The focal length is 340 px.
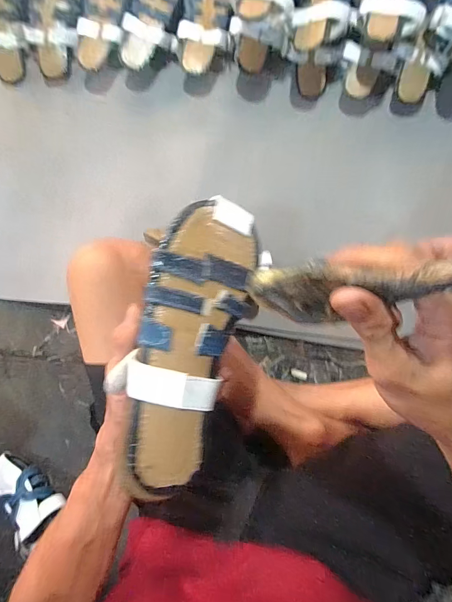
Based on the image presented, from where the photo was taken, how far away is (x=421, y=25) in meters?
0.64

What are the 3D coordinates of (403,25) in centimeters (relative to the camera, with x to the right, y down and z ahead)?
(30.6, -48.1, 63.9)

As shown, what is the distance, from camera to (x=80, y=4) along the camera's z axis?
673 mm

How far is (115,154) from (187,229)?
52.4 cm

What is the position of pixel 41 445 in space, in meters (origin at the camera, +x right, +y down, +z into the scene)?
(-0.349, 0.273, 0.591)

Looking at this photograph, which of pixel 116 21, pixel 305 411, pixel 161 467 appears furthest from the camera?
pixel 116 21

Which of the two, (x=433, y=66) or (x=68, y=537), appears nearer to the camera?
(x=68, y=537)

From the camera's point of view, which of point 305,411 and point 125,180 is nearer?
point 305,411

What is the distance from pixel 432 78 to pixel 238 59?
1.221 ft

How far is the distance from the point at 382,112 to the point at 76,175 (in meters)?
0.62

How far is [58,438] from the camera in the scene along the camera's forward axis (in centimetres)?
60.4

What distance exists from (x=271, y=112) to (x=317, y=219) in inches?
9.32

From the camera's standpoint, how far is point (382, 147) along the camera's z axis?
0.70 meters

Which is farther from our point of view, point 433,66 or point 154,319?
point 433,66

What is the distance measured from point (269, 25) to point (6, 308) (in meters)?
0.74

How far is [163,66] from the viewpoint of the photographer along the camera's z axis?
693 mm

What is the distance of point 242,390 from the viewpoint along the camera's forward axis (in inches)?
18.53

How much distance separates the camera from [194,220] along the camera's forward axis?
269 millimetres

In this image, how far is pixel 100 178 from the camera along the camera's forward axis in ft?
2.20

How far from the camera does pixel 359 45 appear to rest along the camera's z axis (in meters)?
0.67

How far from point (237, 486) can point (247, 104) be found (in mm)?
684

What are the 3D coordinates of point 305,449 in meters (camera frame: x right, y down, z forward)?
(0.105, 0.206, 0.461)

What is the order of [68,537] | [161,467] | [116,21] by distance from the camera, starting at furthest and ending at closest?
1. [116,21]
2. [68,537]
3. [161,467]
